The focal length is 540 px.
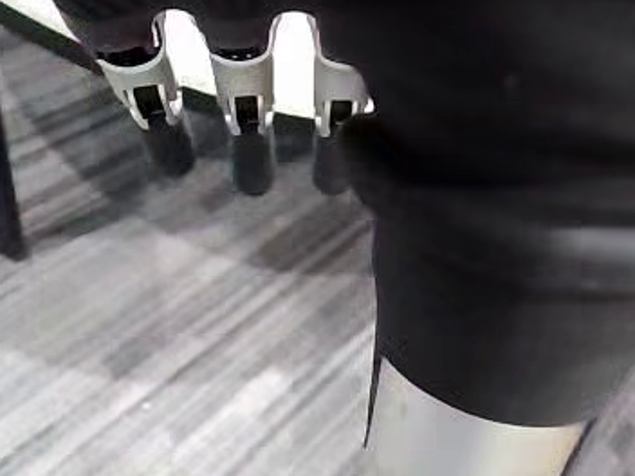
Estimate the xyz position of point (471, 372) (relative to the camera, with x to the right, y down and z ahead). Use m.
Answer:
(0.017, 0.015, 0.060)

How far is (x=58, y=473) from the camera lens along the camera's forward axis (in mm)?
510

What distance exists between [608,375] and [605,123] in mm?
30

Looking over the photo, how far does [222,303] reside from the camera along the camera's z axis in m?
0.651

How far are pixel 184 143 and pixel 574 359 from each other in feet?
0.474

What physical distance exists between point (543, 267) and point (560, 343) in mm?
11

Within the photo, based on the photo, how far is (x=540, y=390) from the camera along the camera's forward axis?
0.060 meters

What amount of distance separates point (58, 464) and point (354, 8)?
58.1 cm

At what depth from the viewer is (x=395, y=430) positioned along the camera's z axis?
0.238 ft

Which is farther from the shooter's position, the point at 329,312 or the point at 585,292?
the point at 329,312

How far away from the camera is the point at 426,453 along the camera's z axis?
70 millimetres

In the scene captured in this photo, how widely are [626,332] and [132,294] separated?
0.620 meters

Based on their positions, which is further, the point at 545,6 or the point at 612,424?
the point at 612,424

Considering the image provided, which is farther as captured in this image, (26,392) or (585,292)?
(26,392)

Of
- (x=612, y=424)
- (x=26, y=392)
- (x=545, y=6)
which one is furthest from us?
(x=612, y=424)

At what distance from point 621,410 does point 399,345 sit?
86.5cm

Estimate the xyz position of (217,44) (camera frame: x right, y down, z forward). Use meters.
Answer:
(-0.023, -0.044, 0.134)

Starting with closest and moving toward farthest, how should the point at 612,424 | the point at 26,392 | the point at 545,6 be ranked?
the point at 545,6, the point at 26,392, the point at 612,424

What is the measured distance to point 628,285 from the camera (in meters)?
0.051

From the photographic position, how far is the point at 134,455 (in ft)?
1.760

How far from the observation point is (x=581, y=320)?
2.12 inches

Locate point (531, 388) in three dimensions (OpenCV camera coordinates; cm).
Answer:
(2.4, 1.7, 5.9)

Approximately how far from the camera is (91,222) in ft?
2.139
